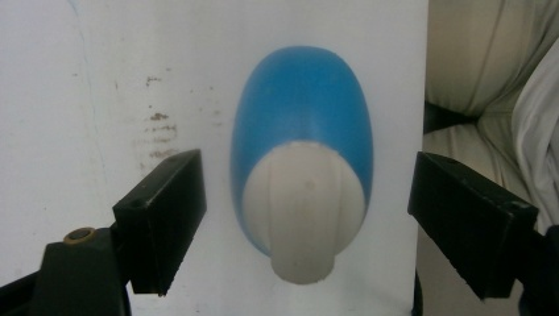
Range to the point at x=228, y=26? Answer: 245 mm
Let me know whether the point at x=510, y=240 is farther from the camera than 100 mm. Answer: No
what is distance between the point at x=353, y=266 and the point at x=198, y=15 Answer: 273 mm
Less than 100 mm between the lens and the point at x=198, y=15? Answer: No
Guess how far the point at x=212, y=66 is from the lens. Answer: 252 mm
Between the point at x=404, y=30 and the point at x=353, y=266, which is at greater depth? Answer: The point at x=353, y=266
